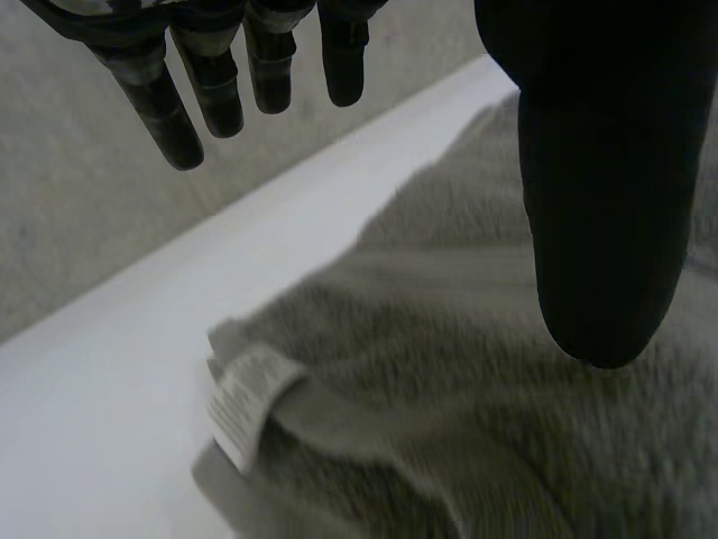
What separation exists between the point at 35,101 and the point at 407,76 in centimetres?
56.0

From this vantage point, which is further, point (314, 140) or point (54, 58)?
point (314, 140)

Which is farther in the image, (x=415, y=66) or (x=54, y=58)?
(x=415, y=66)

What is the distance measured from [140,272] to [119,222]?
8.4cm

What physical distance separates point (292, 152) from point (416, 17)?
34.6cm

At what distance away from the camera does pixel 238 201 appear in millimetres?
650

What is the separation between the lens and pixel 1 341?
1.732 ft

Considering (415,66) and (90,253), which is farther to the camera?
(415,66)

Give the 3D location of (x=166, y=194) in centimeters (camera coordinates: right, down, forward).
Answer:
(-26.6, -10.8, 60.3)

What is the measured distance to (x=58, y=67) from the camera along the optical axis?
0.514 metres

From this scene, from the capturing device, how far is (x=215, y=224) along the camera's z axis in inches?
23.65

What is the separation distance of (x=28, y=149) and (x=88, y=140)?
0.063 meters

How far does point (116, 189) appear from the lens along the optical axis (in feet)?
1.864

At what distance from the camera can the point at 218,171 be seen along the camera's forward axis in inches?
24.99

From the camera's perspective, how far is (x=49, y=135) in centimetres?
52.1

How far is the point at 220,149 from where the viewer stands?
0.631 meters

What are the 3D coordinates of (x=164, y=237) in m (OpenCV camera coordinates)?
(-0.272, -0.050, 0.610)
